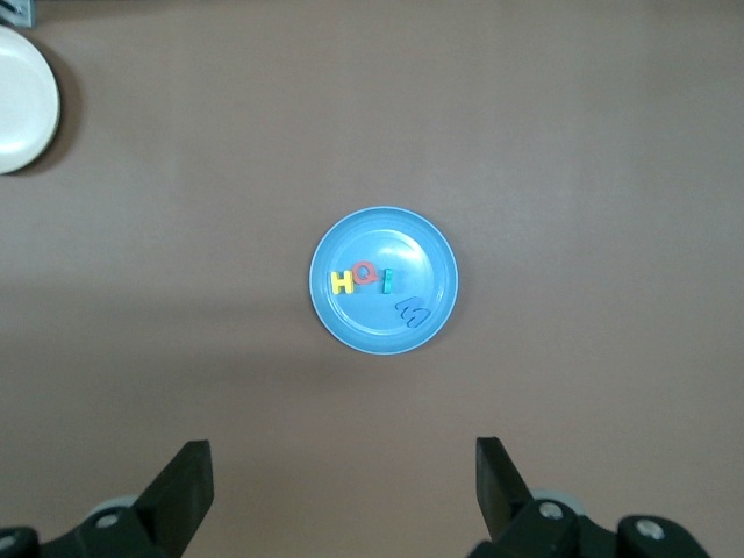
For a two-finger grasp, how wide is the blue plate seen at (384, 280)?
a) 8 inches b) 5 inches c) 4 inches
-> a) 8 inches
